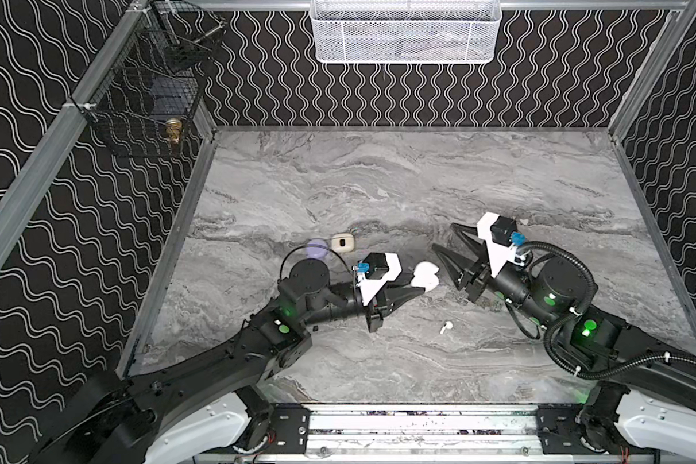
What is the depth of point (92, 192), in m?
0.79
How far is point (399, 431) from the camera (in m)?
0.77
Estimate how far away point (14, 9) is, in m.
0.61
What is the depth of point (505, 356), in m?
0.84
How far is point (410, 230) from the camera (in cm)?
102.1
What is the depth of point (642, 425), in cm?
60.4
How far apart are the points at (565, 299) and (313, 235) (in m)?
0.62
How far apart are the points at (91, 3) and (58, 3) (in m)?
0.09
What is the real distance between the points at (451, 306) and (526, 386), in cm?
20.1
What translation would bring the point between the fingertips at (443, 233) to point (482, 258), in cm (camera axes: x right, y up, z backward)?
4.9, -2.7, 6.6
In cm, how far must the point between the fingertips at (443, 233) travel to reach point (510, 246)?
13.4
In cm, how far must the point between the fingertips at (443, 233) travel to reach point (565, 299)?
21.6
